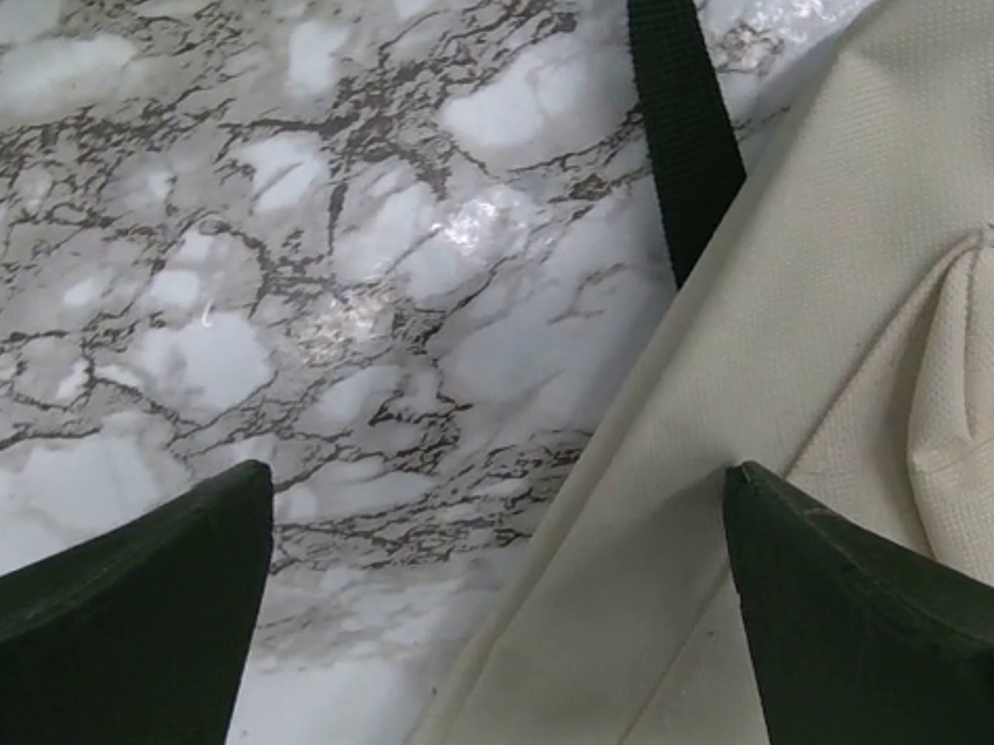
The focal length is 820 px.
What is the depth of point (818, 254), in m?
0.150
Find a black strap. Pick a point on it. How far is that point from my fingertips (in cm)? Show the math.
Where the fingertips would meet: pixel (498, 483), depth ≈ 14.9 cm
Black strap: pixel (680, 76), depth ≈ 16.4 cm
Ahead = object depth − fingertip depth = 16.4 − 14.9 = 1.5 cm
Right of the fingertips ≈ 3.6 cm
Down from the fingertips ≈ -7.9 cm
Straight-line distance = √(ahead² + right² + down²) = √(1.5² + 3.6² + (-7.9)²) = 8.8 cm
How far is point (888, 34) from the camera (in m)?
0.143
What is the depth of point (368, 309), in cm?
18.0
